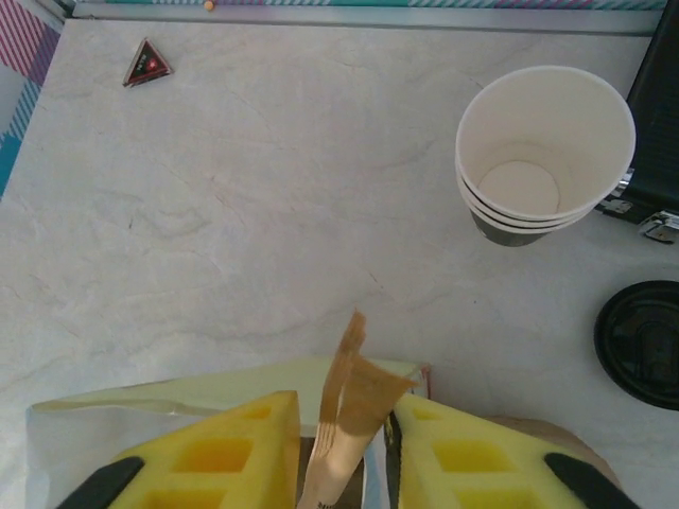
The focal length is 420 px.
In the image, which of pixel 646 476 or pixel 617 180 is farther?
pixel 646 476

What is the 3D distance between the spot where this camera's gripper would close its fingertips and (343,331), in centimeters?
29.2

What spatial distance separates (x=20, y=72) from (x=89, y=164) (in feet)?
0.737

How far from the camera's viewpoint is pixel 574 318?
1.080 feet

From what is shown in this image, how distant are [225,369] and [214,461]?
1.170 feet

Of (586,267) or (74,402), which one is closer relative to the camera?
(74,402)

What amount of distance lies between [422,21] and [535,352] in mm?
340

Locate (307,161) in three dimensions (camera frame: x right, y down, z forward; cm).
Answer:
(-2.8, -9.6, 42.5)

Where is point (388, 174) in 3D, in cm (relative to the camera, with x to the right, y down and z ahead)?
(5.2, -7.8, 39.7)

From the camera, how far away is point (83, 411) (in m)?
0.143

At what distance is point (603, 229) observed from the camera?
1.096 feet

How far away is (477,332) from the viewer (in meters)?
0.349

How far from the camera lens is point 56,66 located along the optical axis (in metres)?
0.565

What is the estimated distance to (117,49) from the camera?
1.760 feet

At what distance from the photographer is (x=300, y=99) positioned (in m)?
0.441

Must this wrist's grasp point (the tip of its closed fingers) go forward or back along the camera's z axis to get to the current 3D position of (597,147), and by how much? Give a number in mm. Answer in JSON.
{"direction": "forward", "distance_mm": 135}

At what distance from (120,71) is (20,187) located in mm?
201

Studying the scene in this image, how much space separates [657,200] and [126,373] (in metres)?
0.494

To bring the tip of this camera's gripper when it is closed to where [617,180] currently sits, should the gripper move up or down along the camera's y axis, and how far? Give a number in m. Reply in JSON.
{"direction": "up", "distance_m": 0.073}

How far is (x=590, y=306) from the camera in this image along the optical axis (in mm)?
327

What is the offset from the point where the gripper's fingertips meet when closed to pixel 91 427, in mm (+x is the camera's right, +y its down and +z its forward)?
(-86, 25, 51)

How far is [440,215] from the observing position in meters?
0.375

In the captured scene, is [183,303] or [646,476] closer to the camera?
[646,476]

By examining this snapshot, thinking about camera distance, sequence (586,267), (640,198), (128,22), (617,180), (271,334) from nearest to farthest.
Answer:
(617,180) → (640,198) → (586,267) → (271,334) → (128,22)

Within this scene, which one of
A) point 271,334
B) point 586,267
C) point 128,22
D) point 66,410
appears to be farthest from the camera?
point 128,22

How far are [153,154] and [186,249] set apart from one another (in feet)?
0.425

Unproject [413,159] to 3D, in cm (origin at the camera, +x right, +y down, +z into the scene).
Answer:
(7.4, -9.1, 39.3)
